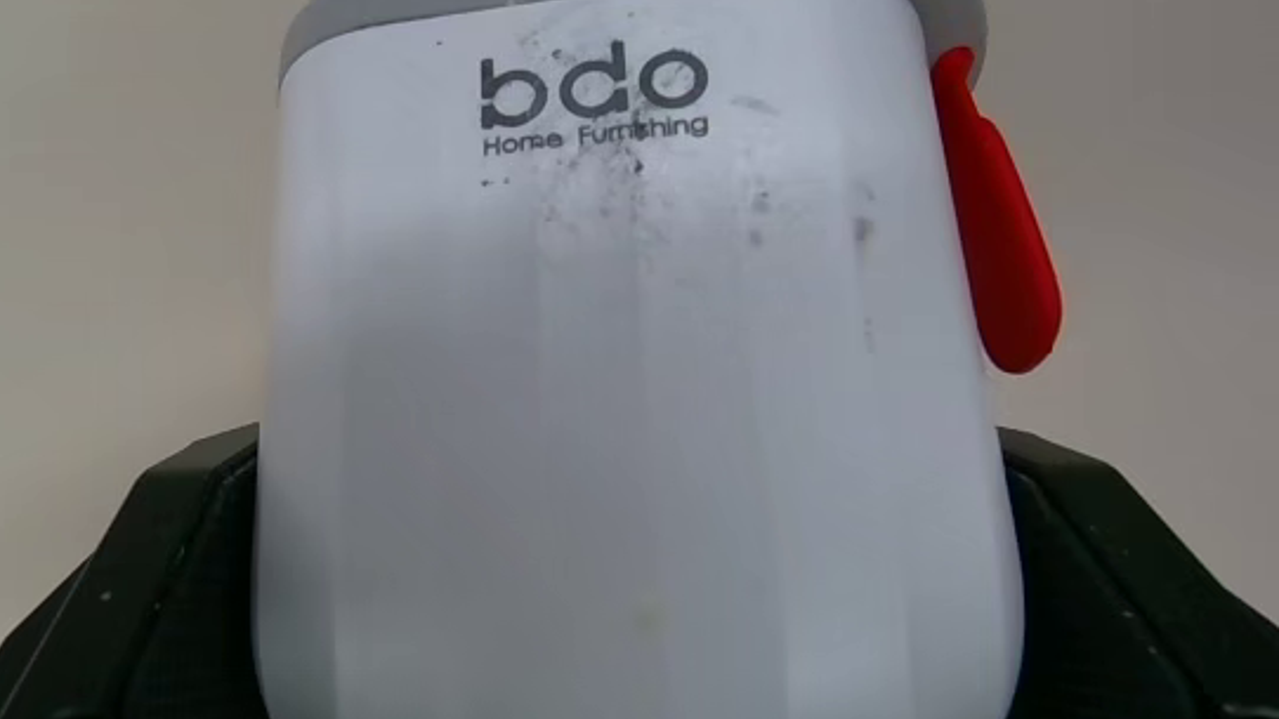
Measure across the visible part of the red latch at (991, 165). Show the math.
Actual size ≈ 3.1 cm
Endpoints: (969, 51), (1031, 368)
Size in pixels = √((1031 - 969)² + (368 - 51)²) = 323 px
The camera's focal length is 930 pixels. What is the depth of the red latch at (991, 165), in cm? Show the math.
Distance = focal length · actual size / size in pixels = 930 · 3.1 / 323 = 8.9 cm
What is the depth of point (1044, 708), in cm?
7.1
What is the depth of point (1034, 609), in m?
0.072
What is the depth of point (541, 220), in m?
0.074
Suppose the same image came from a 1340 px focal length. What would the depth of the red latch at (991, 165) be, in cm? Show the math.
Distance = focal length · actual size / size in pixels = 1340 · 3.1 / 323 = 12.9 cm
